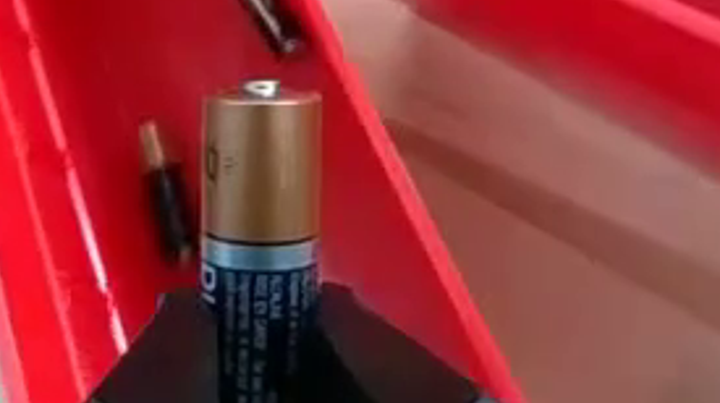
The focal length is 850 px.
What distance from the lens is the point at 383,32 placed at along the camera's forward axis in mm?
289

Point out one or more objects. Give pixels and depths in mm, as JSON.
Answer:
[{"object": "copper-topped battery", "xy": [260, 268], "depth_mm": 92}]

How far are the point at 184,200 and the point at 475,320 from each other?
0.478ft

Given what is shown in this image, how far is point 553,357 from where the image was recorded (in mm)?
255

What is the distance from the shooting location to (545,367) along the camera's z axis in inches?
10.05

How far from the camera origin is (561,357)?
255 mm

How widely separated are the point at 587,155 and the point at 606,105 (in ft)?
0.052

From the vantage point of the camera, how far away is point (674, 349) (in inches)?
9.86

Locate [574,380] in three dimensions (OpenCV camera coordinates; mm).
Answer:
(58, 50, 253)

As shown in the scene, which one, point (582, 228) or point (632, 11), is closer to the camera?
point (632, 11)

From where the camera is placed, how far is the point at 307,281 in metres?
0.095

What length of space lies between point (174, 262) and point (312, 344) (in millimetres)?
198

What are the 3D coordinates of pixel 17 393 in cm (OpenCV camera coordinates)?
(-7.8, 4.4, 18.4)

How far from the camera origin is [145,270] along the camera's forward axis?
28.0 centimetres

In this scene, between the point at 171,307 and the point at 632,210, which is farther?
the point at 632,210

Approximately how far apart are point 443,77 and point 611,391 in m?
0.105

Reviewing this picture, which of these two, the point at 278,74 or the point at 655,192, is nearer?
the point at 655,192

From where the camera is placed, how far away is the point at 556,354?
0.255 m
